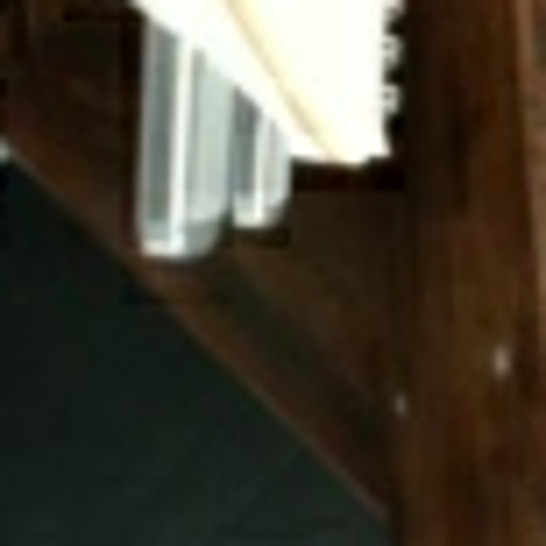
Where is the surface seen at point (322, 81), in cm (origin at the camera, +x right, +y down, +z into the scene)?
(0.7, -2.7, 15.3)

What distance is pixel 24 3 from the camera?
1.185 feet

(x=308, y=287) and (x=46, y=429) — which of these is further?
(x=46, y=429)

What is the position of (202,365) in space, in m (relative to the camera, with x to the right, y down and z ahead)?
(-0.043, 0.056, 0.653)

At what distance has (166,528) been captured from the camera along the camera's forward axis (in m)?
0.659

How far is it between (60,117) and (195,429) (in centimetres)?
29.6

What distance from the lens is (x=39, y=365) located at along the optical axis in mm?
656

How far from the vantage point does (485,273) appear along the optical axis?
281 mm

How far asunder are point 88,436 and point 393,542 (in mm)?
318

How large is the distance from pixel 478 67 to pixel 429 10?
5.7 centimetres

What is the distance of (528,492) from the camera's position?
0.824ft

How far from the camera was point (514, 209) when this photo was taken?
0.260 metres

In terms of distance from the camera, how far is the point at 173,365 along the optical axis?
2.146 feet

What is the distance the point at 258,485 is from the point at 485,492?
38.4 centimetres

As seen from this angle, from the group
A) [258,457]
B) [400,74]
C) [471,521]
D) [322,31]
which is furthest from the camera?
[258,457]

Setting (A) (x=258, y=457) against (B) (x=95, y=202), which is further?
(A) (x=258, y=457)

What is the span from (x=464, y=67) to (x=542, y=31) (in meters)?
0.042

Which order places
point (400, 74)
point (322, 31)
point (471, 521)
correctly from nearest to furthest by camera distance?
point (322, 31)
point (471, 521)
point (400, 74)

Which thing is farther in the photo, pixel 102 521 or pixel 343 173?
pixel 102 521

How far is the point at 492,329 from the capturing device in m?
0.274

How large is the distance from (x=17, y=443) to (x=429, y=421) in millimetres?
389

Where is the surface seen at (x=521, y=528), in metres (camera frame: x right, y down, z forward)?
(0.060, 0.061, 0.256)

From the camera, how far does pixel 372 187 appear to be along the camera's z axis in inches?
16.05
